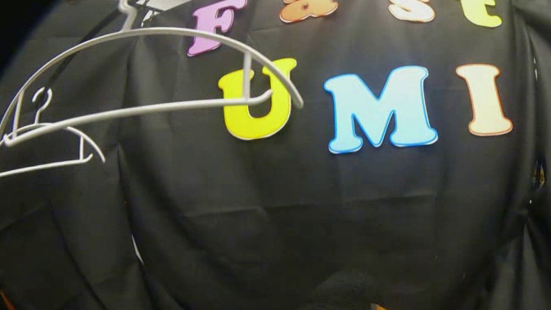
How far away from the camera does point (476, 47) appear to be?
0.675 metres

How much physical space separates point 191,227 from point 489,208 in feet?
3.381

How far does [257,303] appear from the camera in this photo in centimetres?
79.8

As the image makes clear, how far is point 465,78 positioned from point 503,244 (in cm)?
71.6

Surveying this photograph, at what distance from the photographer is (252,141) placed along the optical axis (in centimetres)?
87.6

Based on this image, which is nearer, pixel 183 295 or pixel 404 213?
pixel 404 213

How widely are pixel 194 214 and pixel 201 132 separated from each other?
320 millimetres

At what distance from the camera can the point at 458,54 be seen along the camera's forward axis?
0.696 metres

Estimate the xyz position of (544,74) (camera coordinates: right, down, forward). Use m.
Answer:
(0.888, -0.408, 0.523)

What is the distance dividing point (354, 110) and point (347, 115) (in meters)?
0.032

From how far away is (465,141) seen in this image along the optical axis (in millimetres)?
674

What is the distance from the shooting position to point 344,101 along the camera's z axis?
0.810 metres

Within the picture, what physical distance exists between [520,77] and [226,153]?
3.660 ft

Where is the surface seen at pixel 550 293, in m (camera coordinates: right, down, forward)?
(0.840, 0.487, 0.358)

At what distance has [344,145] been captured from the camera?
2.612ft

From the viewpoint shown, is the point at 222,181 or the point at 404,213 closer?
the point at 404,213

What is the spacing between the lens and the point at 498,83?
64.2cm

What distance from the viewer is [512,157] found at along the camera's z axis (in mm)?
620

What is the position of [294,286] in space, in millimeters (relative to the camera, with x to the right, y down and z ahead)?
(36, 492, 777)

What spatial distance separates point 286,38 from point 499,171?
3.058ft
